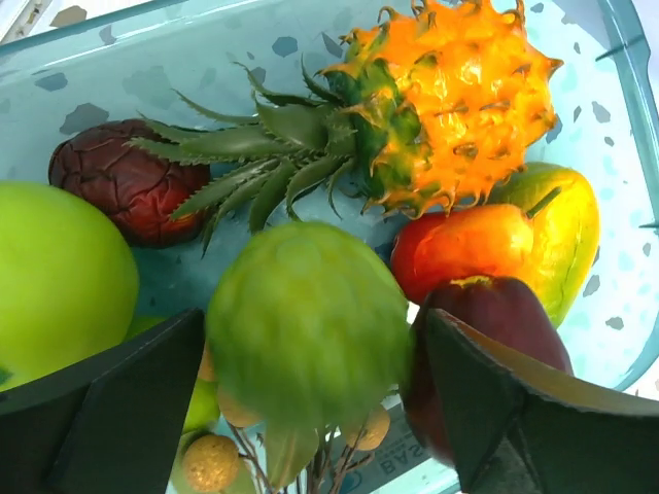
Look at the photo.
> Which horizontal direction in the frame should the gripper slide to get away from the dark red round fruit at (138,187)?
right
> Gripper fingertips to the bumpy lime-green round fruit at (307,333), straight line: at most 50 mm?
yes
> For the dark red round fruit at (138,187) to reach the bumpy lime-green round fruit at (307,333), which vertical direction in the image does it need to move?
down
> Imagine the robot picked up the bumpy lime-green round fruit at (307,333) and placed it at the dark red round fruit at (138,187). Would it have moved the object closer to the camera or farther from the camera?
farther
